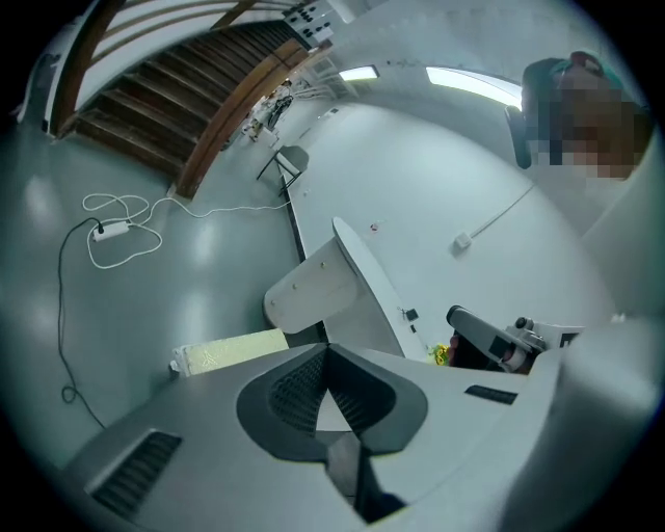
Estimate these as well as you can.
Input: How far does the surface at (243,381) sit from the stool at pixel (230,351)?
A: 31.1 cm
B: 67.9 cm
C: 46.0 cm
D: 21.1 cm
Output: C
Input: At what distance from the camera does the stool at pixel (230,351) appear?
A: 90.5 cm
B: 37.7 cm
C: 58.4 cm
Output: B
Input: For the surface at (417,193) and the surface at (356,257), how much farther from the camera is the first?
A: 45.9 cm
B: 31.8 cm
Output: A
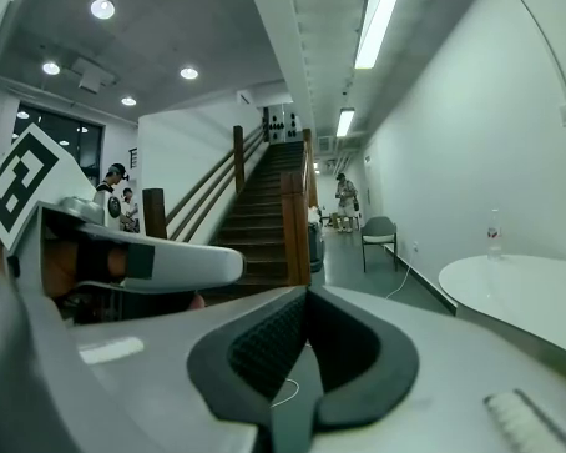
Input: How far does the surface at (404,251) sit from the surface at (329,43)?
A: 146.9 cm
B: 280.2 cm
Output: B
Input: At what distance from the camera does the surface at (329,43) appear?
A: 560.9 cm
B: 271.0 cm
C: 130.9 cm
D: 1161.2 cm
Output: C
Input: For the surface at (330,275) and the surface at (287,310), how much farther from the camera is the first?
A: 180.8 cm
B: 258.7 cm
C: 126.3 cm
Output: B
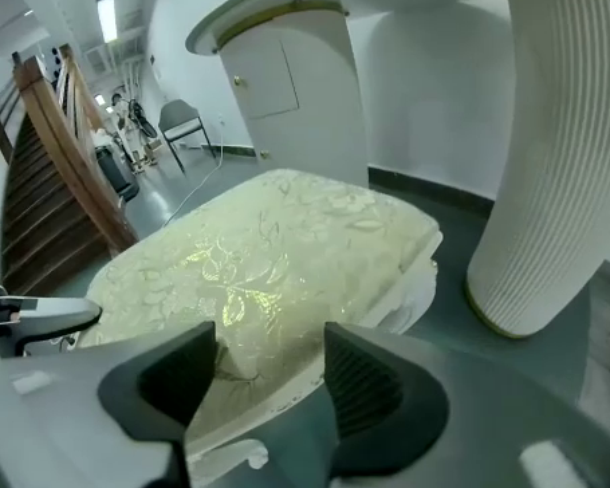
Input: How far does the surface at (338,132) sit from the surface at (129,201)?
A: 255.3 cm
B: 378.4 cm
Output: A
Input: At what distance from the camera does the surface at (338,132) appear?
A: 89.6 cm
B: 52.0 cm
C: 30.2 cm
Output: B
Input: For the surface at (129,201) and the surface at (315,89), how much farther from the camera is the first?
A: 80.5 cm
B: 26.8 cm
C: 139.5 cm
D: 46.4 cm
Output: C
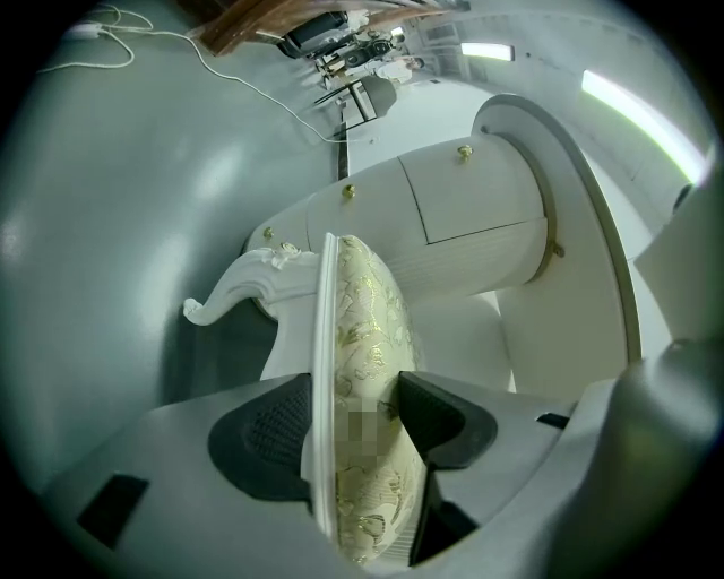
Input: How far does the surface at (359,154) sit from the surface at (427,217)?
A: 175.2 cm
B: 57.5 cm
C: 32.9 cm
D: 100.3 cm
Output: A
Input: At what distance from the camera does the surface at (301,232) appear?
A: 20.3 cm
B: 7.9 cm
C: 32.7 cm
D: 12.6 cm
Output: C
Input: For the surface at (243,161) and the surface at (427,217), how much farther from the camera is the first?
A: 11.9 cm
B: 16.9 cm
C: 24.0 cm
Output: C
